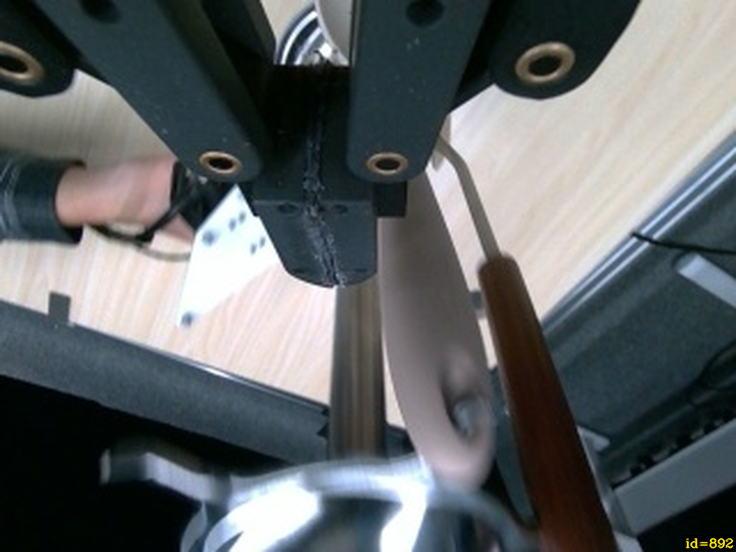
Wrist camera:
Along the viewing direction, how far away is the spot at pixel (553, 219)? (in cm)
52 centimetres

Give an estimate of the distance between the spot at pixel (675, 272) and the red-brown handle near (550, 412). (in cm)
161 centimetres

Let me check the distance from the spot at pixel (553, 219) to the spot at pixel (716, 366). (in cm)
163 centimetres

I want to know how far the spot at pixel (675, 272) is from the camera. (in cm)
146 centimetres

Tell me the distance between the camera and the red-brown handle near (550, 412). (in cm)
11 centimetres

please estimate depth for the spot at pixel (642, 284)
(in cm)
148 centimetres

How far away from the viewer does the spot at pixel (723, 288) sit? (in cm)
145 centimetres

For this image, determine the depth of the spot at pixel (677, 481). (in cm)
160 centimetres

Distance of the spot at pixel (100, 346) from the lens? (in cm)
155 centimetres

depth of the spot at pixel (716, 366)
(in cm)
172 centimetres

